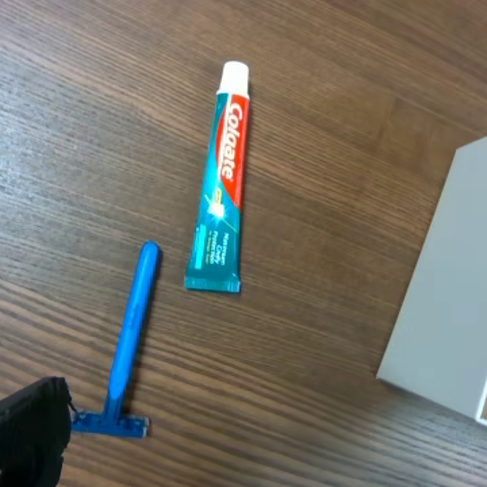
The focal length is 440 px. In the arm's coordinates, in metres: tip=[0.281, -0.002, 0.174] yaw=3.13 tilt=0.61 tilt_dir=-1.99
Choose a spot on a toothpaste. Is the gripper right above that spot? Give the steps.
Toothpaste: pixel (211, 269)
Going straight down, the gripper lands at: (199, 327)
Gap right in the picture: about 0.007 m
Gap up in the picture: about 0.035 m
Picture right, in the arm's axes = (cos(yaw), sin(yaw)) = (cos(3.13), sin(3.13)) = (-1.000, 0.012)
Picture up, in the arm's axes = (-sin(yaw), cos(yaw)) = (-0.012, -1.000)
Move = gap right * picture right + gap up * picture up = 0.007 * (-1.000, 0.012) + 0.035 * (-0.012, -1.000) = (-0.007, -0.035) m
New position = tip + move = (0.281, -0.002) + (-0.007, -0.035) = (0.274, -0.037) m
Length of the move = sqrt((-0.007)^2 + (-0.035)^2) = 0.036 m
Lined up (within 0.02 m)? 0.036 >= 0.02, so no
